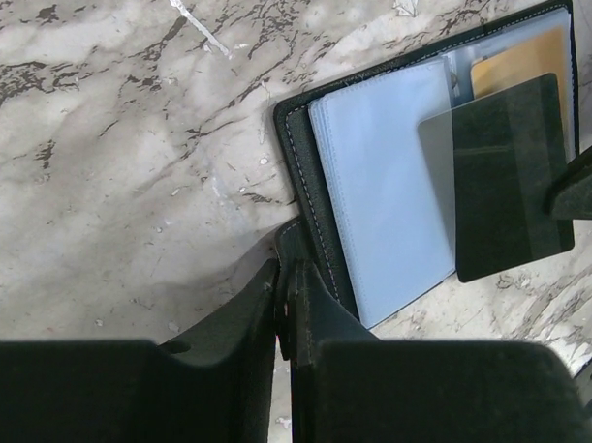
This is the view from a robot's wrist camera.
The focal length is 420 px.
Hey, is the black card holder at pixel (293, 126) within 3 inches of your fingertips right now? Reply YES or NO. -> YES
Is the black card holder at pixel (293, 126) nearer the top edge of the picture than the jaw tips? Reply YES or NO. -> YES
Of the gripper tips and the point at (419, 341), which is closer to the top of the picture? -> the gripper tips
